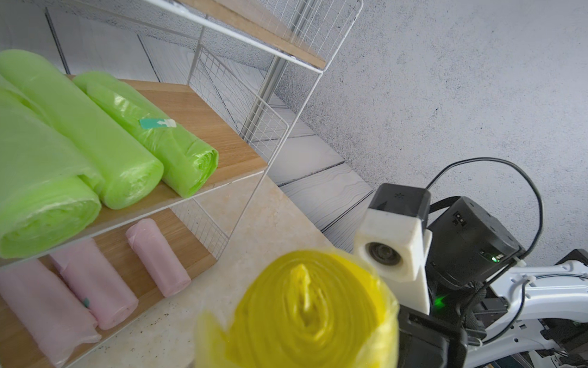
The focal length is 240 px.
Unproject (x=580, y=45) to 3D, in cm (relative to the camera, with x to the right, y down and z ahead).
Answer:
(56.7, -25.8, 46.3)

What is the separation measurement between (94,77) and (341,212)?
2.194 ft

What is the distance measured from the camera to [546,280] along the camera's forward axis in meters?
0.258

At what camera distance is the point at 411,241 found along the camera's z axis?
3.96 inches

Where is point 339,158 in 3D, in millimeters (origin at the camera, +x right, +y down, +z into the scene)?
(147, -72, 749)

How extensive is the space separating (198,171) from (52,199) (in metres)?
0.100

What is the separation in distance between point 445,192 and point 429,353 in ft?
1.977

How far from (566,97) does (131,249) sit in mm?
896

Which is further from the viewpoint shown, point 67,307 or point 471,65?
point 471,65

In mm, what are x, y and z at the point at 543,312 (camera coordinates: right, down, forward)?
(319, 153, 271)

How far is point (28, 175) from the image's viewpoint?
0.466 feet

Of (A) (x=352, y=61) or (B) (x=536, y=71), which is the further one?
(A) (x=352, y=61)

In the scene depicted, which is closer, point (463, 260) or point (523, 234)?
point (463, 260)

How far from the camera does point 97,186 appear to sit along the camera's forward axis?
176mm

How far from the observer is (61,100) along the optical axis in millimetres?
190

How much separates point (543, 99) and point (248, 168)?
643 mm

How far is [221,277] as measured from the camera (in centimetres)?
48.0

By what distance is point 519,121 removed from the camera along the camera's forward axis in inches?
20.65

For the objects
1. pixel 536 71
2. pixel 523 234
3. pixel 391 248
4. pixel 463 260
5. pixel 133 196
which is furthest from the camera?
pixel 523 234

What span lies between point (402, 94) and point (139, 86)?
0.584m

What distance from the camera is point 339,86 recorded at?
71.4 centimetres

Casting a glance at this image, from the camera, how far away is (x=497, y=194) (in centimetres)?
56.6

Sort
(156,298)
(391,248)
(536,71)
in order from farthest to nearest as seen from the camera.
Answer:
(536,71)
(156,298)
(391,248)
